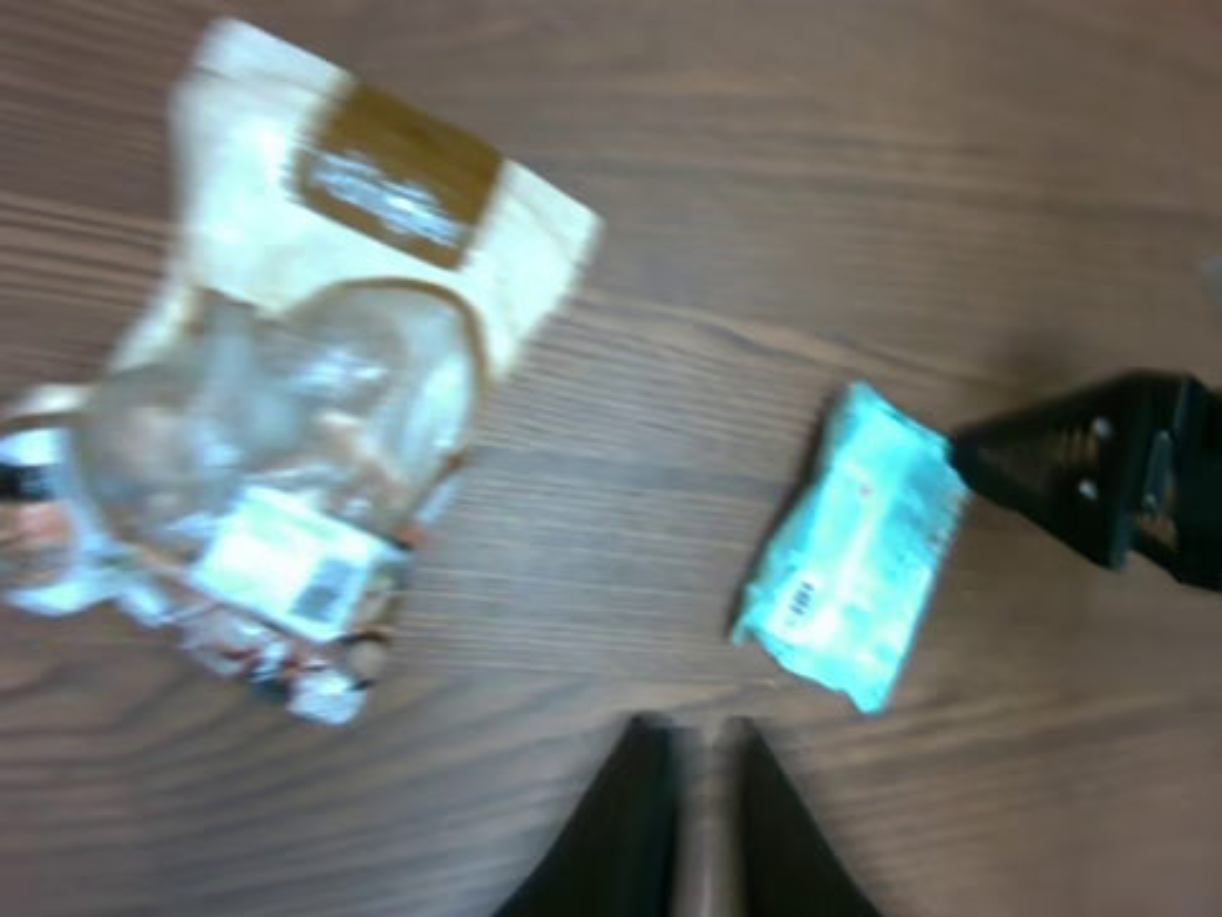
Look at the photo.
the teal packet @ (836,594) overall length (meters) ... 0.12
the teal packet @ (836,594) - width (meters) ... 0.07
